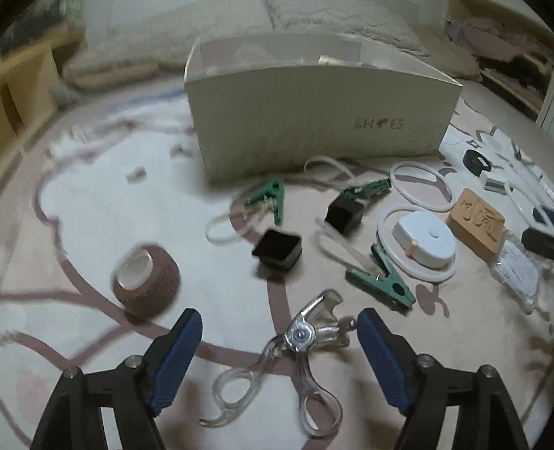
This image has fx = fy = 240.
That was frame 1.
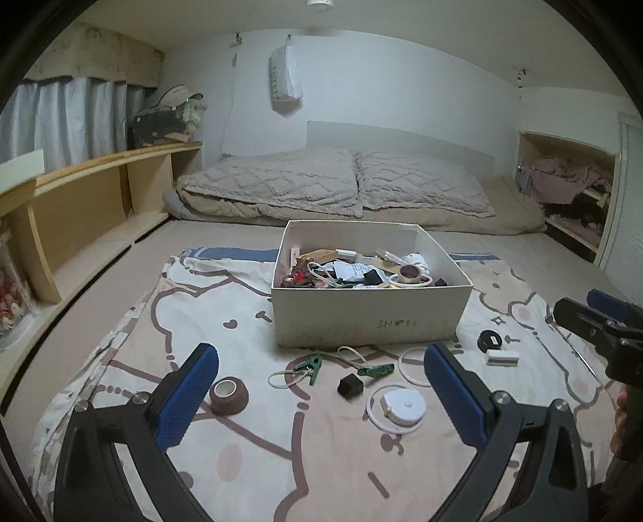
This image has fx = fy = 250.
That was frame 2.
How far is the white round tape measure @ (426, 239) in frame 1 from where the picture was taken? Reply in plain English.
Its depth is about 16.3 cm.
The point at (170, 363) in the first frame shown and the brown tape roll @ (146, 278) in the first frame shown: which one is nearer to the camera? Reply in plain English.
Going with the point at (170, 363) in the first frame shown.
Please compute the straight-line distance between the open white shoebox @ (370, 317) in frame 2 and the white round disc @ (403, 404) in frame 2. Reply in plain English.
Looks like 13.1 cm.
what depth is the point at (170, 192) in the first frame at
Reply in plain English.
Approximately 22.3 cm.
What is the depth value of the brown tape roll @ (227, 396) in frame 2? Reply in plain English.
It's 24.9 cm away.
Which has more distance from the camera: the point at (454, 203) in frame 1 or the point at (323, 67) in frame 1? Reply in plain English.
That would be the point at (454, 203) in frame 1.
